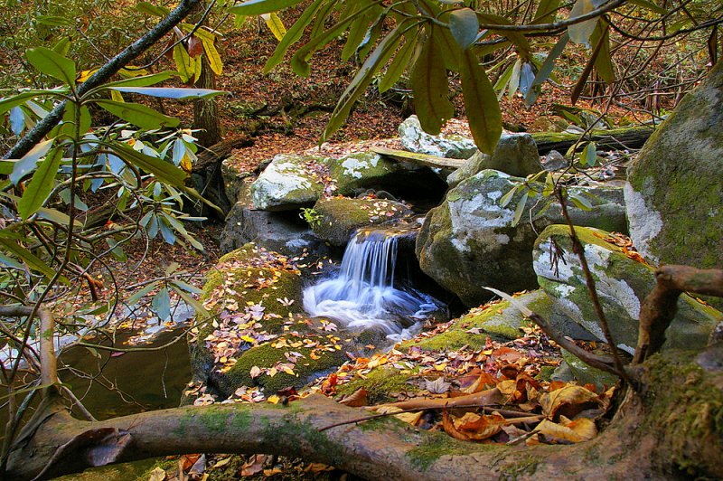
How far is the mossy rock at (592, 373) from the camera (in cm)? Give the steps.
Edges: (561, 353), (617, 382)
Real size ≈ 31.5 cm
Size in the image = √((617 - 561)² + (382 - 353)²) = 63 px
Focal length ≈ 440 px
Distance = focal length × real size / size in the image = 440 × 31.5 / 63 = 220.0 cm
